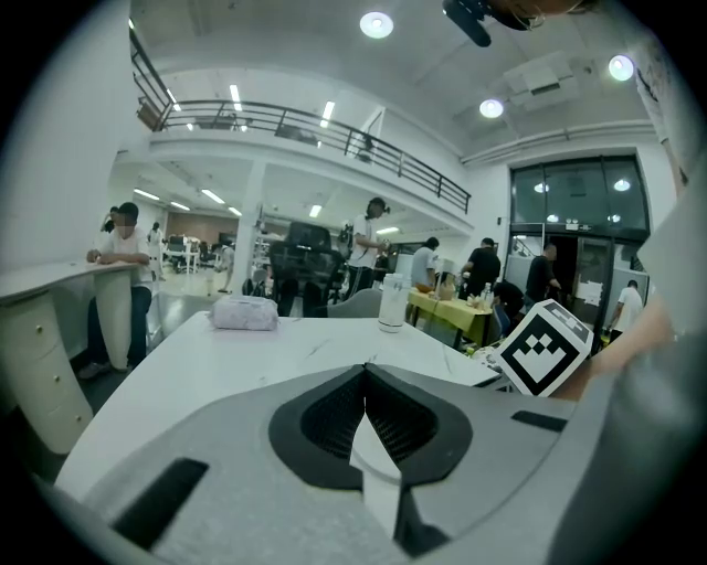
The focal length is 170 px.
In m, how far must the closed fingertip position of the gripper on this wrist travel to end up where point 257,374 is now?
0.235

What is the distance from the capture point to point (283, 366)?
0.270m

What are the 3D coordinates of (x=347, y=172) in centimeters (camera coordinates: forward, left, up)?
(276.6, 21.6, 204.7)

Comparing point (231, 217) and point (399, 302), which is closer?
point (399, 302)

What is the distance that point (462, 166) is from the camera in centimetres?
430.4

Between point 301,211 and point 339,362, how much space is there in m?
5.050

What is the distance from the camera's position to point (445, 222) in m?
3.985

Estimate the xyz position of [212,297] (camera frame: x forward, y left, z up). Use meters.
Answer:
(2.915, 3.136, -0.309)

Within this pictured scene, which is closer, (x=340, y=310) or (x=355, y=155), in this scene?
(x=340, y=310)

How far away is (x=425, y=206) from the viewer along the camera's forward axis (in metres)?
3.610

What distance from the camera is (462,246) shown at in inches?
184.98

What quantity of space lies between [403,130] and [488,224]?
3.463m

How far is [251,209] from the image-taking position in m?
2.232

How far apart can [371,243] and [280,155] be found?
225.4 cm

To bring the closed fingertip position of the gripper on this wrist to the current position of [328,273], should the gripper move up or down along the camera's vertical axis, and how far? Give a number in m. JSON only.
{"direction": "up", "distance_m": 0.125}

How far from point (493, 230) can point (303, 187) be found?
16.461 ft

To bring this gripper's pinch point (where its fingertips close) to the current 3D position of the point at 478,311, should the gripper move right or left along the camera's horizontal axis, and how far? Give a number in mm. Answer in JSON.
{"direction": "right", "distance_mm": 992}

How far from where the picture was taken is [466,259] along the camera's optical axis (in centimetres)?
454.3

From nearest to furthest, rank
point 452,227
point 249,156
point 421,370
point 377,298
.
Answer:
point 421,370 → point 377,298 → point 249,156 → point 452,227

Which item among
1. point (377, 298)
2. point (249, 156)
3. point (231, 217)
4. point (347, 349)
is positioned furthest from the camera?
point (231, 217)

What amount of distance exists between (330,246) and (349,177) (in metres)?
2.353

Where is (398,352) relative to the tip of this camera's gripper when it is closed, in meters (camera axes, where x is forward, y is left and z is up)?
(0.290, -0.091, -0.123)

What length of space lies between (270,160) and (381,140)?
2.368m

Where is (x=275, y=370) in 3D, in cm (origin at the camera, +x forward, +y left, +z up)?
(25.5, 14.6, -15.3)

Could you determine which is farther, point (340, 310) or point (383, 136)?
point (383, 136)

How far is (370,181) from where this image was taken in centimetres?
297.5

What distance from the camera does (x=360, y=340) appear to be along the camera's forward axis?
1.442 feet
